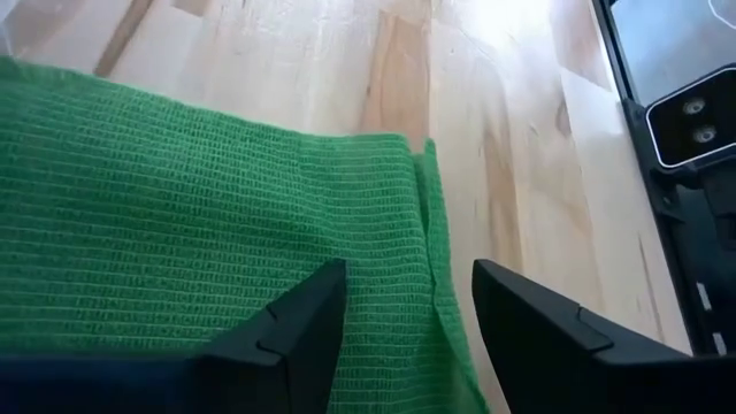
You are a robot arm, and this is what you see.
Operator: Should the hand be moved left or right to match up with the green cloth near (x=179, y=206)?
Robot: left
